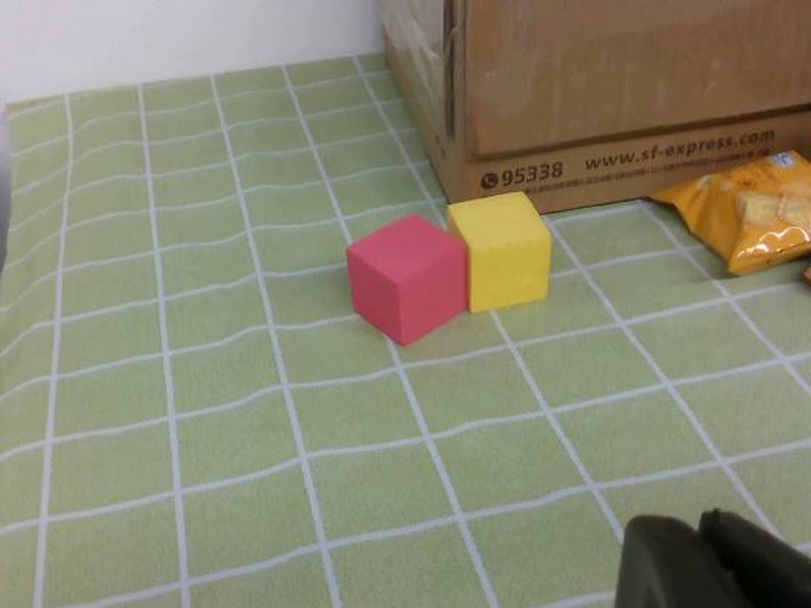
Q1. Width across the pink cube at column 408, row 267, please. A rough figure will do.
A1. 2 inches

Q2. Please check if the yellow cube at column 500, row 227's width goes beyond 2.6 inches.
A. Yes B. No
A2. B

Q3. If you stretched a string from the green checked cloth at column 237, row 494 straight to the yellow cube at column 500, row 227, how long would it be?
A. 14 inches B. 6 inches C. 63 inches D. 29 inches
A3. B

